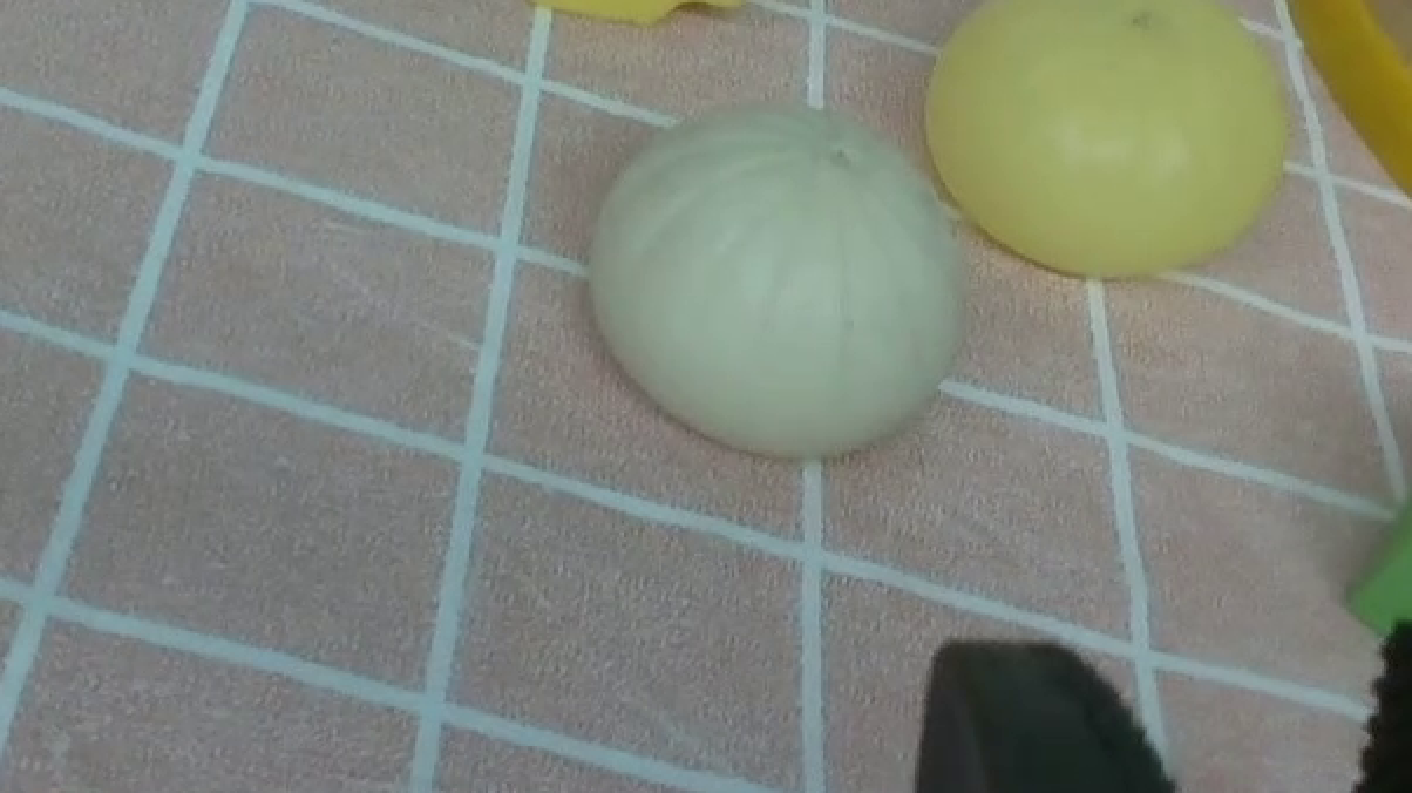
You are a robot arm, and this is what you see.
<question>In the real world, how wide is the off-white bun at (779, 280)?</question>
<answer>5.0 centimetres</answer>
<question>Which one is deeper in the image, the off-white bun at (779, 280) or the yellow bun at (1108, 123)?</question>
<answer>the yellow bun</answer>
